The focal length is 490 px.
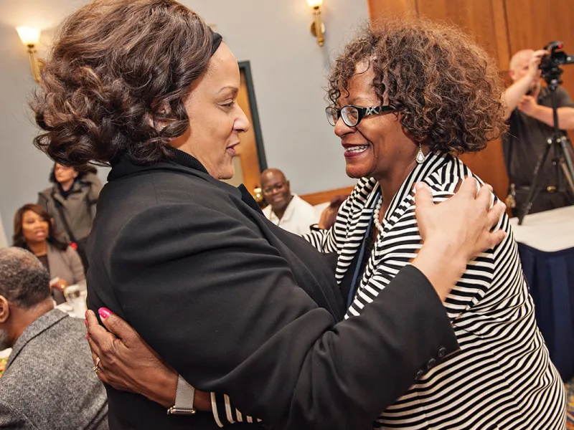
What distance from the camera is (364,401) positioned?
2.52 ft

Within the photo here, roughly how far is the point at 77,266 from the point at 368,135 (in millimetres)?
3413

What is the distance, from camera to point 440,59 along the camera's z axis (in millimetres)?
1187

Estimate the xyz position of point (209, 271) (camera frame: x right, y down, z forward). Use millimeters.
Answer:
(-121, 89, 766)

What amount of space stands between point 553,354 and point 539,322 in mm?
234

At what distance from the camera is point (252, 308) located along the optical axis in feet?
2.49

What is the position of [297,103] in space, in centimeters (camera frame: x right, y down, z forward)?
(13, -143, 626)

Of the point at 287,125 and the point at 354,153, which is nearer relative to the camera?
the point at 354,153

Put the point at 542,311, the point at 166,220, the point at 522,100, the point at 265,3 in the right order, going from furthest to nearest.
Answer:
the point at 265,3, the point at 522,100, the point at 542,311, the point at 166,220

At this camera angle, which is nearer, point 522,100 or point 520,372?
point 520,372

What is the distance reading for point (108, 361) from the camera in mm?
976

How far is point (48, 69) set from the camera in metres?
0.96

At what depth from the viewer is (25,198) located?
5941 millimetres

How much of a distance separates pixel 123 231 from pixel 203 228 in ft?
0.41

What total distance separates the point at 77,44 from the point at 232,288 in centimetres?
54

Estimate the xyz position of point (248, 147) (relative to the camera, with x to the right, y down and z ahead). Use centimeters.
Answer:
(-49, -86, 626)

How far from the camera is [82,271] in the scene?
3.98 meters

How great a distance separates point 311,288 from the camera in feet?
3.25

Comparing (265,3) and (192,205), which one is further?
(265,3)

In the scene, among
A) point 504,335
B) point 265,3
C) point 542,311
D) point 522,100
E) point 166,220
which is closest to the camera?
point 166,220

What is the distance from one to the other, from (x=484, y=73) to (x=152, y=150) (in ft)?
2.78

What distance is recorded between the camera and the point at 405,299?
0.81 metres

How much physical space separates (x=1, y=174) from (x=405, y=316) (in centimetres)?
625
